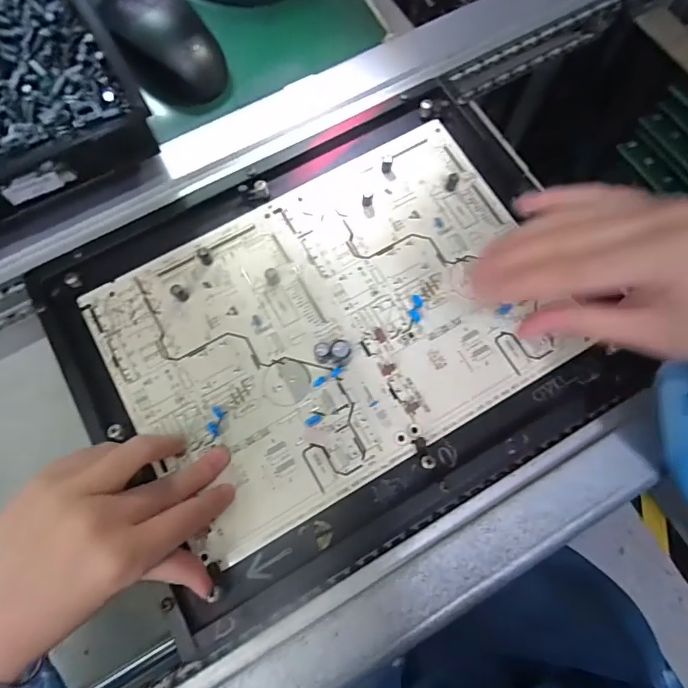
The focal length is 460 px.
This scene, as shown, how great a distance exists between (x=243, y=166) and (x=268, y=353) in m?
0.14

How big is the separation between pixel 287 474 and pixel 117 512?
0.10 meters

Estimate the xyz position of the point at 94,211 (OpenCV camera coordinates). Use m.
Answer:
(-0.175, -0.093, 0.324)

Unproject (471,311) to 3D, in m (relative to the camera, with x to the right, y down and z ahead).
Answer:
(0.085, -0.022, 0.308)

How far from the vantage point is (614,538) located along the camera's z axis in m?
1.00

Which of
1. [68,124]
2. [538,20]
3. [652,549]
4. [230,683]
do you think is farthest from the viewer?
[652,549]

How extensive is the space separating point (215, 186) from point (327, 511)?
23.6cm

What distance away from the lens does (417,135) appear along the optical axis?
0.35 m

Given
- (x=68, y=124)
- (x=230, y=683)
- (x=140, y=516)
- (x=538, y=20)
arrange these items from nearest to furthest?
1. (x=140, y=516)
2. (x=230, y=683)
3. (x=68, y=124)
4. (x=538, y=20)

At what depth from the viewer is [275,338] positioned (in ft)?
1.00

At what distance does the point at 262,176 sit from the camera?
0.33 m

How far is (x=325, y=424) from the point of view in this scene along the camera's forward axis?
288mm

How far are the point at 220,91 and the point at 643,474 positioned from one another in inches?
15.31

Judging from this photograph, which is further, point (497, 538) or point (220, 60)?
point (220, 60)

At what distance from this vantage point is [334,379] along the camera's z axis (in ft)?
0.97

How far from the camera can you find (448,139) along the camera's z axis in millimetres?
344

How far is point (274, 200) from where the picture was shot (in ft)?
1.08

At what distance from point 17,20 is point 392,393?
1.177 feet

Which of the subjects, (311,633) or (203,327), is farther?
(203,327)

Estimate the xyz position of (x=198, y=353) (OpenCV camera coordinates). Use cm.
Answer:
(-9.5, 0.6, 30.2)

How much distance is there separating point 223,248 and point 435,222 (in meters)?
0.15

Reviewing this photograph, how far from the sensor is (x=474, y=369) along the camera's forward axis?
297 millimetres
